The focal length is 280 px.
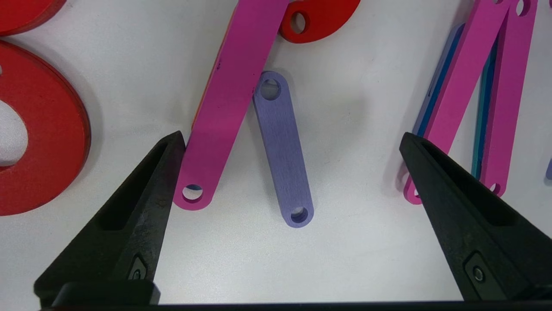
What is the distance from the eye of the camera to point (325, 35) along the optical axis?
0.130 metres

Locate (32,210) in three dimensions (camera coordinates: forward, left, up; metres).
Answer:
(0.126, 0.110, -0.026)

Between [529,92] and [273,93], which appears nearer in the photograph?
[273,93]

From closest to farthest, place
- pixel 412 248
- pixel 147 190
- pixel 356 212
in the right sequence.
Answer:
pixel 147 190
pixel 356 212
pixel 412 248

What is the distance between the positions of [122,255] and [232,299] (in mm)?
121

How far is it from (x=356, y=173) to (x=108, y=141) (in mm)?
133

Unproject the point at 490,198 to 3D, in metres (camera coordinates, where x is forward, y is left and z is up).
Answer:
(0.082, -0.065, -0.013)

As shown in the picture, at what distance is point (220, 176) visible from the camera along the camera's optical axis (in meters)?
0.134

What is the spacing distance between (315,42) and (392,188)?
0.104 metres

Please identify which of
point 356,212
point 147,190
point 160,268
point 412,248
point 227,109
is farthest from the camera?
point 412,248

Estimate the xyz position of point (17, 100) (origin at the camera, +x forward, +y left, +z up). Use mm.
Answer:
(106, 99, 20)

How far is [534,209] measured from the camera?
0.727ft

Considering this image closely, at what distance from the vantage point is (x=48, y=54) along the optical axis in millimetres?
111

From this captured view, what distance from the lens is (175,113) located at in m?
0.130

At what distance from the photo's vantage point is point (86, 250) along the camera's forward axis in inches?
2.65

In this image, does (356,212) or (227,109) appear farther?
(356,212)

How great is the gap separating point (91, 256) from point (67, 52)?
91 millimetres

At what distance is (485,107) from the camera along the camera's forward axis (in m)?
0.174

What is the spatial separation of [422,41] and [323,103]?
2.66 inches

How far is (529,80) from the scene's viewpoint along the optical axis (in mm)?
183

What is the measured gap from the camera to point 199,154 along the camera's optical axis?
0.129 m

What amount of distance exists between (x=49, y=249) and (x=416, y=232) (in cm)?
21.8
